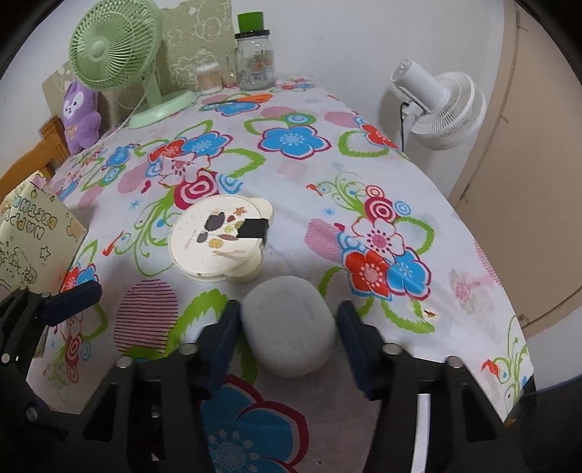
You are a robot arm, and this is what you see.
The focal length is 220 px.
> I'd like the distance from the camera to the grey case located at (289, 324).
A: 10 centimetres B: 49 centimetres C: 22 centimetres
A
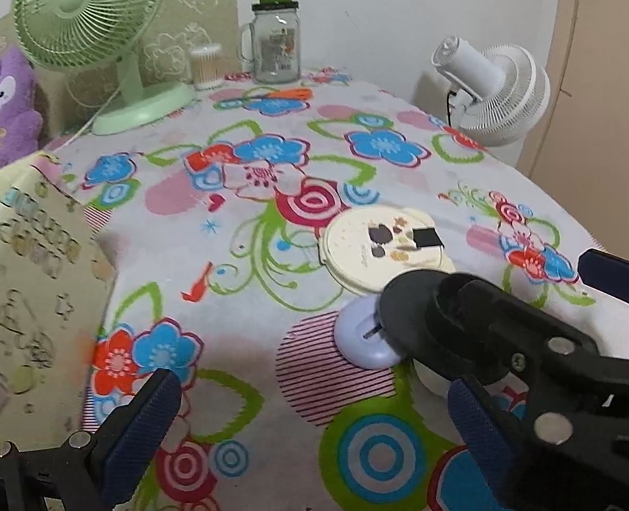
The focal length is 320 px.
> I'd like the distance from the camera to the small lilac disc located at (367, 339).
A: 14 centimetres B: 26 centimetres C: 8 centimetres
A
